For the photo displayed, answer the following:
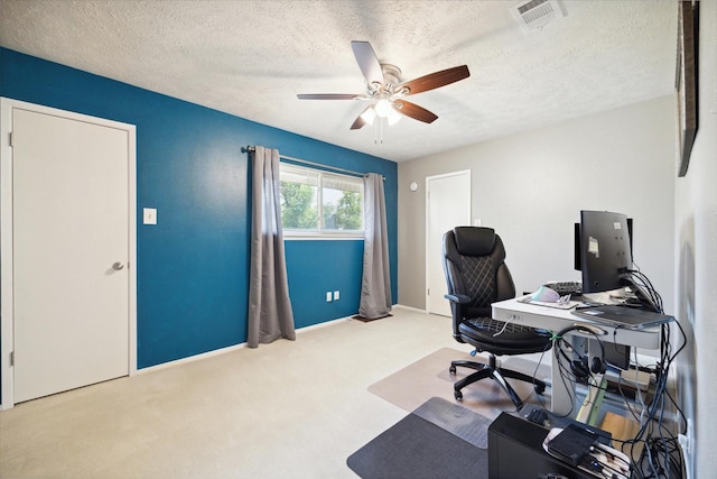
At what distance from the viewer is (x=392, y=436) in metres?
1.62

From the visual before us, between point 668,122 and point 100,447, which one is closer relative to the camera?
point 100,447

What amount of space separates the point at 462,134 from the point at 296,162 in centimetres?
202

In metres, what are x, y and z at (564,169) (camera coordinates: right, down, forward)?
(2.21, -0.75, 3.07)

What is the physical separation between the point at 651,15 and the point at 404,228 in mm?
3374

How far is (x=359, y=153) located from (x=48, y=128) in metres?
3.12

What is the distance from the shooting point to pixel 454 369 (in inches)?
91.4

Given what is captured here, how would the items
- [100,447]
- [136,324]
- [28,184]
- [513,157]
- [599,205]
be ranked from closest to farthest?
1. [100,447]
2. [28,184]
3. [136,324]
4. [599,205]
5. [513,157]

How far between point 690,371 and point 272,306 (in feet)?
9.81

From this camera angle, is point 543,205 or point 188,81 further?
point 543,205

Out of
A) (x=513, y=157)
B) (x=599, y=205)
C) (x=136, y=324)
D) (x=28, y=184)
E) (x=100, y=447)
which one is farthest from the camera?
(x=513, y=157)

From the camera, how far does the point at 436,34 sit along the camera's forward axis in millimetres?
1751

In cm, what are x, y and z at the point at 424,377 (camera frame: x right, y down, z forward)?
(53, 111, 230)

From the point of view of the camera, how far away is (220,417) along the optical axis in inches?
71.2

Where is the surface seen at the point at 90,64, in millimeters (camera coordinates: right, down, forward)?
(-1939, -1263, 2064)

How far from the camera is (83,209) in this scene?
2.15 metres

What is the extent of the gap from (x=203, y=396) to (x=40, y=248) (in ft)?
5.07

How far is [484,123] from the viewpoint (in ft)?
10.2

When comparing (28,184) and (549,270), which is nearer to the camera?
(28,184)

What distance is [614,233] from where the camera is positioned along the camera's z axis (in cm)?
145

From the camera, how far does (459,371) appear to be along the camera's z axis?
7.86ft

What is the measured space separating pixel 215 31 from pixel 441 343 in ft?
10.6

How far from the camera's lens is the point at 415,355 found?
2758mm
